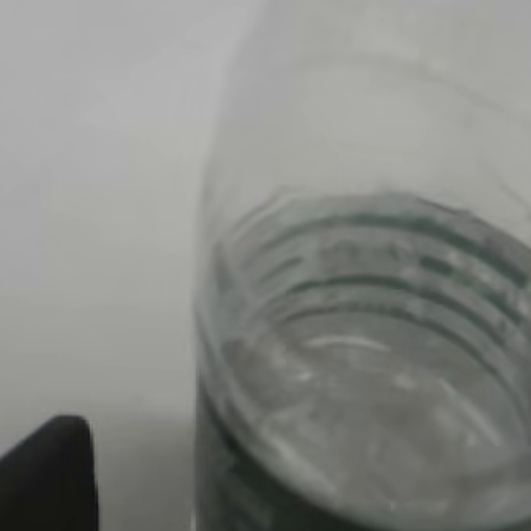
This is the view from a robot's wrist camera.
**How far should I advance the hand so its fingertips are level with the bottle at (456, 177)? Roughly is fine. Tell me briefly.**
Approximately 16 centimeters.

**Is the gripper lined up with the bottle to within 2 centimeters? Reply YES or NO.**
NO

